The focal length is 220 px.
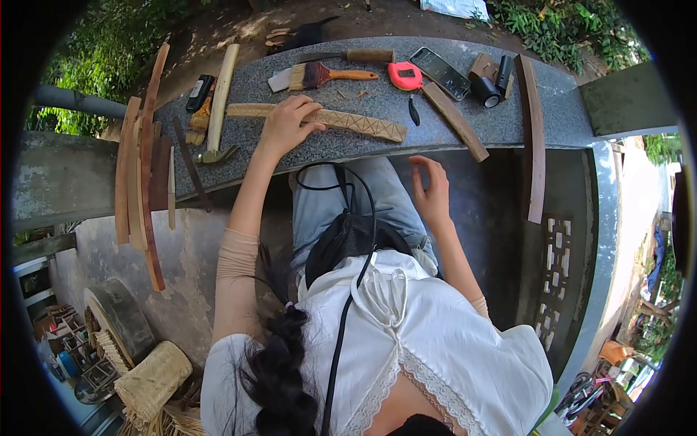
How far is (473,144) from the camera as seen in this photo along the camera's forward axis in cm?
39.7

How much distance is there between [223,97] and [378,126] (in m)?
0.36

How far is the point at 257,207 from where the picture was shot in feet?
1.12

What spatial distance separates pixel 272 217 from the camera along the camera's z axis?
97.0 centimetres

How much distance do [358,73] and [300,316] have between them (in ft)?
1.49

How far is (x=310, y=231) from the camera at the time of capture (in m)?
0.50

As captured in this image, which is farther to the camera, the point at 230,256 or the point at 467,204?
the point at 467,204

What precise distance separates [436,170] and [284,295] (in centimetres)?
30.8

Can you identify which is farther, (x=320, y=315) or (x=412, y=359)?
(x=320, y=315)

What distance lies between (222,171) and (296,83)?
24.9 cm

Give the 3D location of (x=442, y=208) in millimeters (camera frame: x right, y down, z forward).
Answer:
(158, -22, 367)

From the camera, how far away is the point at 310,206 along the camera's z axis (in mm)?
518

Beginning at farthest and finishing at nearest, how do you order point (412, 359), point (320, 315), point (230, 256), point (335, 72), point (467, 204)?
point (467, 204) → point (335, 72) → point (230, 256) → point (320, 315) → point (412, 359)

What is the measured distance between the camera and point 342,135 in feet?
1.37

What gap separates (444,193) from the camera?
36.8 centimetres

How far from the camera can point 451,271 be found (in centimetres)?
36.8

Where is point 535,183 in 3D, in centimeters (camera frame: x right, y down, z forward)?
(42.7, -8.9, 38.0)

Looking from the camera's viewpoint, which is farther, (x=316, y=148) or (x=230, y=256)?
(x=316, y=148)

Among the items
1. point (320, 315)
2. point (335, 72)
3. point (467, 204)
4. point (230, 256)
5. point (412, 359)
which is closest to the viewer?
point (412, 359)

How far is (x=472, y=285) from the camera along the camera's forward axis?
35.1 centimetres

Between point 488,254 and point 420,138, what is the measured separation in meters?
0.94

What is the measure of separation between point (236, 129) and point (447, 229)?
48.4 centimetres

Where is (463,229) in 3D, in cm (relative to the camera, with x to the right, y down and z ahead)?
(55.9, 4.1, 102.1)
